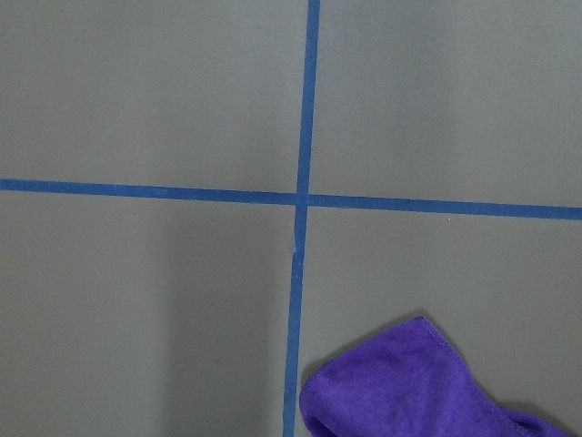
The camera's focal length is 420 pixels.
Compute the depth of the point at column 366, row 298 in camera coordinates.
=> 346 millimetres
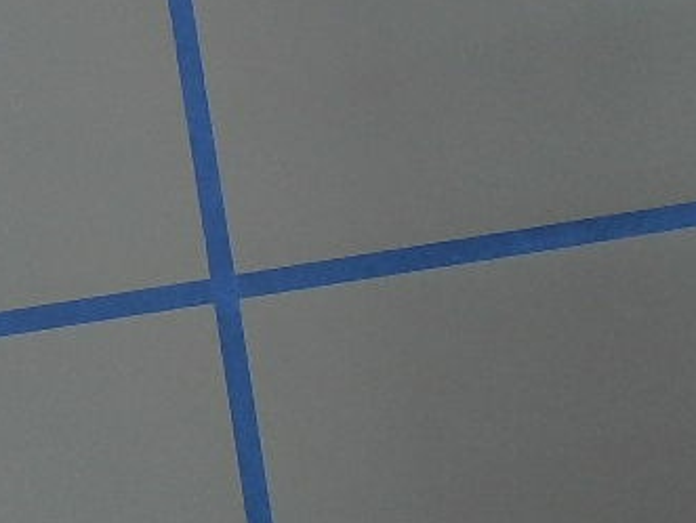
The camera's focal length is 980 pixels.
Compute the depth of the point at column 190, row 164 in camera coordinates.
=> 392 millimetres
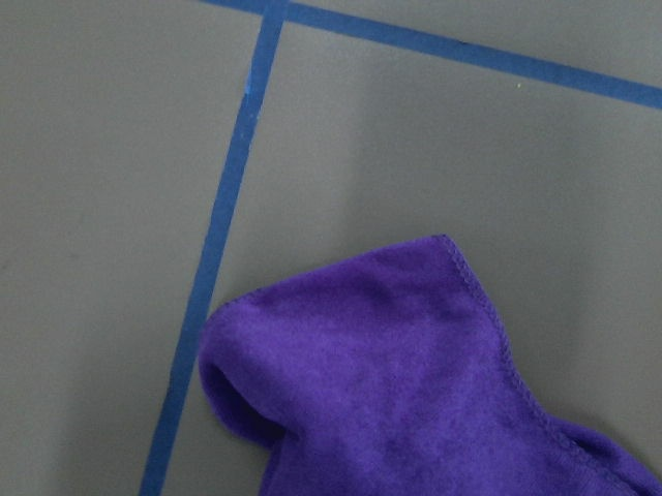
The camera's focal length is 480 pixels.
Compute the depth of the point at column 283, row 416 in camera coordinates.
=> 183 millimetres
